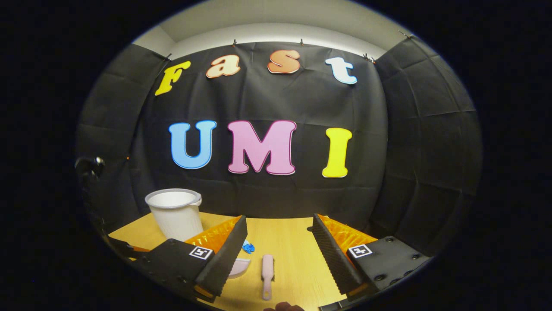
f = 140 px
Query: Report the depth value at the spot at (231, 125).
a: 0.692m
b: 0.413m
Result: a
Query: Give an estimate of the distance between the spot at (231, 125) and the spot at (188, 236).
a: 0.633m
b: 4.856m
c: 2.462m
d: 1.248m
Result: a
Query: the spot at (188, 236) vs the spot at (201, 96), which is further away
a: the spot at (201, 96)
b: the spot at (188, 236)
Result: a
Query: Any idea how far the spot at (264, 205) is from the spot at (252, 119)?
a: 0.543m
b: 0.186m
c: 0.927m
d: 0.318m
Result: a
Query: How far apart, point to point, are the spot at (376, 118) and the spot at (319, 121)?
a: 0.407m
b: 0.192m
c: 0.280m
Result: a
